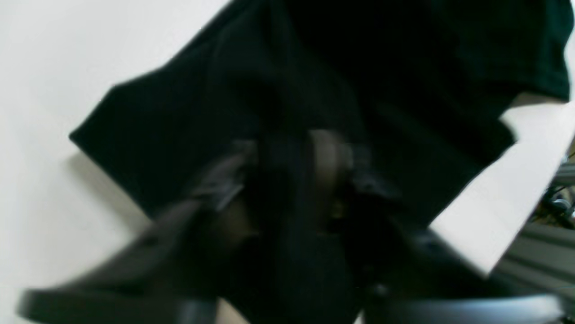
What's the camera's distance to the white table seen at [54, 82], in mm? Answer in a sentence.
Along the camera's viewing axis, the white table seen at [54, 82] is 158 mm out.

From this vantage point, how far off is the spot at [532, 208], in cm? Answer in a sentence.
The depth of the spot at [532, 208] is 18.3 cm.

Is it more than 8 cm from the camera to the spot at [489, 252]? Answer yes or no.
Yes.

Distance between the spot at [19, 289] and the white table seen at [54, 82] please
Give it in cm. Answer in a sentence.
The direct distance between the spot at [19, 289] and the white table seen at [54, 82] works out to 13.4 cm.

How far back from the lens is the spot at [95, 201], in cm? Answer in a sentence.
The z-distance from the camera to the spot at [95, 201] is 15.5 cm.

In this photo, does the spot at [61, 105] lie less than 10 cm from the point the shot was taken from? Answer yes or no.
No.

